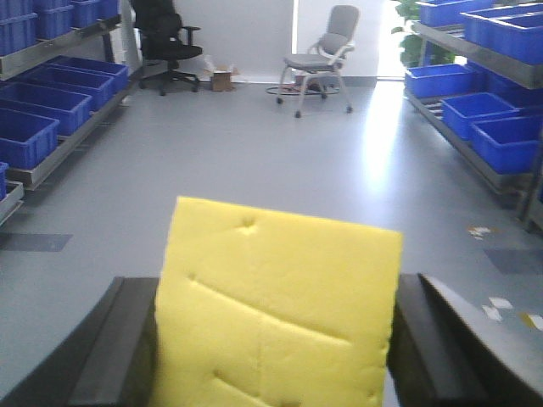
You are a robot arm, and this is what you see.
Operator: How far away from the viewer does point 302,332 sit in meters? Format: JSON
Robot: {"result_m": 0.09}
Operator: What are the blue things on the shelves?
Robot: They are blue storage bins.
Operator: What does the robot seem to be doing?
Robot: Carrying a yellow object
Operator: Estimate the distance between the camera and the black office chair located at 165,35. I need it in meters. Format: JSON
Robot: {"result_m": 3.86}
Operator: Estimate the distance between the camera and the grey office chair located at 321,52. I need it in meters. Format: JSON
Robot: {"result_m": 3.96}
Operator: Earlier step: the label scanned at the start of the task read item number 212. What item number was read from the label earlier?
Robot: Item number 212
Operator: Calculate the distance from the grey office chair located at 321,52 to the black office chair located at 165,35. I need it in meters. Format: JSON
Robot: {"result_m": 1.43}
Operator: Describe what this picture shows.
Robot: A gripper holds a blurry yellow object up close in a room with a shiny grey floor, shelves of blue bins along both sides and two office chairs at the back.
